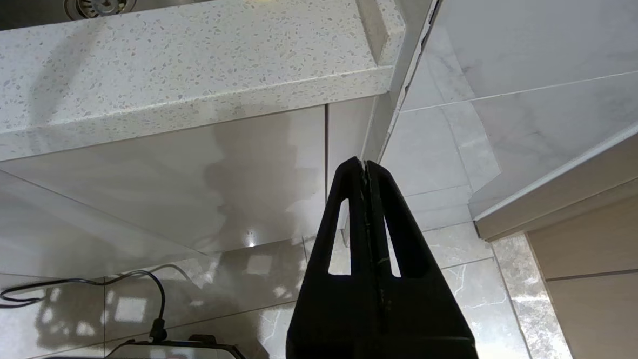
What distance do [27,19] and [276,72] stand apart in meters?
0.55

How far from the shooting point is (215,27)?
30.9 centimetres

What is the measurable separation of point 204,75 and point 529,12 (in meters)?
0.26

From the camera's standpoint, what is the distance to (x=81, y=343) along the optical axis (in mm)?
1080

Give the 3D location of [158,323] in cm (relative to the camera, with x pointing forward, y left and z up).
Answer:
(107.0, 49.5, -44.2)

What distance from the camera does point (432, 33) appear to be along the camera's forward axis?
261 mm

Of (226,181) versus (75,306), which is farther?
(75,306)

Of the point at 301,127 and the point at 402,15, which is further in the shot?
the point at 301,127

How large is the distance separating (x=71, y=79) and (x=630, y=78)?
1.831ft

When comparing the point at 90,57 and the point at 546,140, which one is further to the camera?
the point at 546,140

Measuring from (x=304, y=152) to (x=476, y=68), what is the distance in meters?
0.22

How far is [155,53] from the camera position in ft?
0.98

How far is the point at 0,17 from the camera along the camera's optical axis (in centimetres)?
57.7

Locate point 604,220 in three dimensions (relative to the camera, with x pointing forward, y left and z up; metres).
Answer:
(0.796, -0.680, -0.097)

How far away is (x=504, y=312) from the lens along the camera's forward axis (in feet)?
3.54

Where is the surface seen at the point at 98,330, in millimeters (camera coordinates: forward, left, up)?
(1095, 692, -473)

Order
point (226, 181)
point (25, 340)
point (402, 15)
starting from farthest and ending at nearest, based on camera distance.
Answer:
1. point (25, 340)
2. point (226, 181)
3. point (402, 15)

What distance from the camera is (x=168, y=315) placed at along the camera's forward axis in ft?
3.61

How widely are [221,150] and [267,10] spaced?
156 mm

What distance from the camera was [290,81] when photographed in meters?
0.29

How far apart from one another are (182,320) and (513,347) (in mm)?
1043

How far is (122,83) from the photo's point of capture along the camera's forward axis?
29.1 cm

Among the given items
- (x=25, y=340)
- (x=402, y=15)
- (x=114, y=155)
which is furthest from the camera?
(x=25, y=340)
